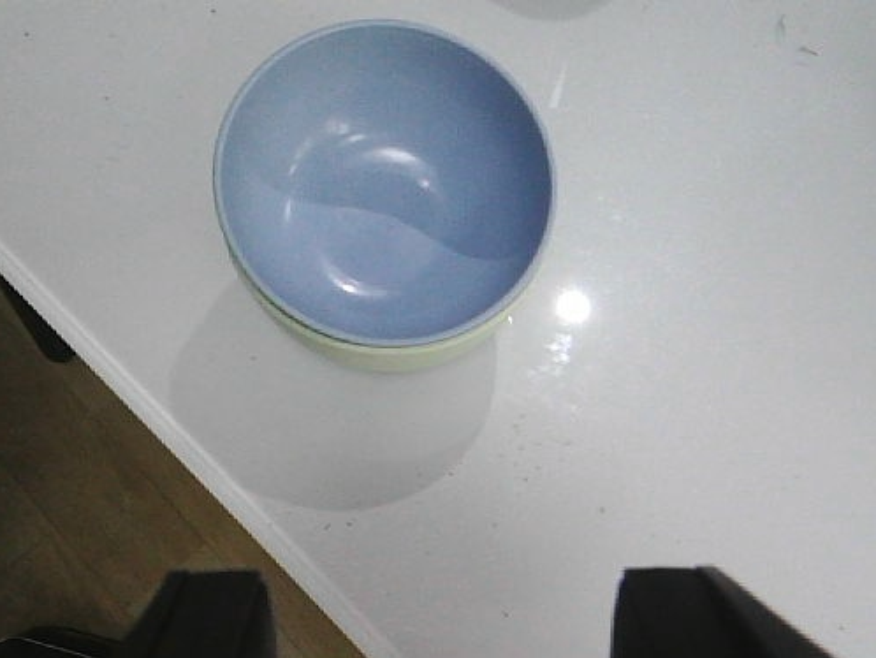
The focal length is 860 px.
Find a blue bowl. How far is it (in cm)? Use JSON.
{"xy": [384, 189], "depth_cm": 39.1}
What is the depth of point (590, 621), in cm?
34.8
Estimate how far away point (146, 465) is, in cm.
107.8
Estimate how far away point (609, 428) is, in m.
0.38
